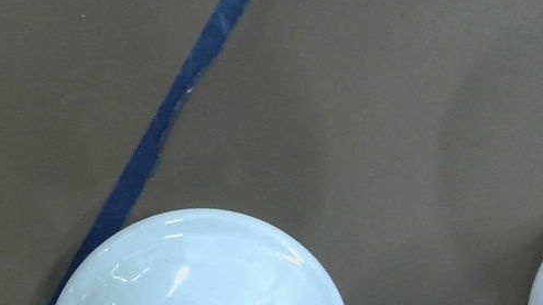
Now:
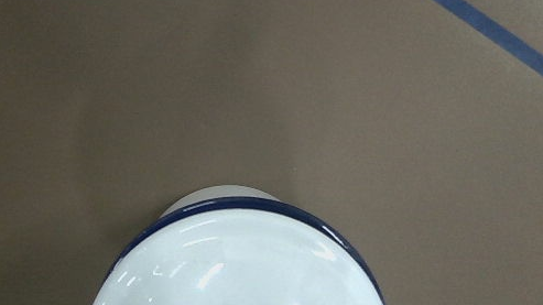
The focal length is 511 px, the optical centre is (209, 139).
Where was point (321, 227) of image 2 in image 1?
out of view
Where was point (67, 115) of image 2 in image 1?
[406, 103]
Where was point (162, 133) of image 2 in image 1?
[542, 120]
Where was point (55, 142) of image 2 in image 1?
[390, 145]
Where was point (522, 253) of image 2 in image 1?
out of view
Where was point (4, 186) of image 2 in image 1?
[321, 215]
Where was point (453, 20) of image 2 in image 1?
out of view
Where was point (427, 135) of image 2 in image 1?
out of view
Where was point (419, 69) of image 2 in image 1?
out of view
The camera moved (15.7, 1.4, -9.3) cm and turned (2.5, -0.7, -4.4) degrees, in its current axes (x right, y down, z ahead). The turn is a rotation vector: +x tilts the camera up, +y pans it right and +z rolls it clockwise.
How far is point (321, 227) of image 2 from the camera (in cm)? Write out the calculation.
In image 1: out of view, so can't triangulate
Depth by eye: about 18.8 cm
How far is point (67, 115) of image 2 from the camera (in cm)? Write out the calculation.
In image 1: (406, 103)
Lens distortion: small
With the camera's turn undone = (406, 103) rotated by (-2.5, 0.7, 4.4) degrees = (414, 141)
Parallax in x = 414 - 67 = 347 px
Pixels from centre = 414 - 209 = 205 px
Depth = (focal length * move right - pixels from centre * move ahead) / parallax = (511 * 15.7 - 205 * (-9.3)) / 347 = (8022.7 - (-1906.5)) / 347 = 9929.2 / 347 = 28.6 cm
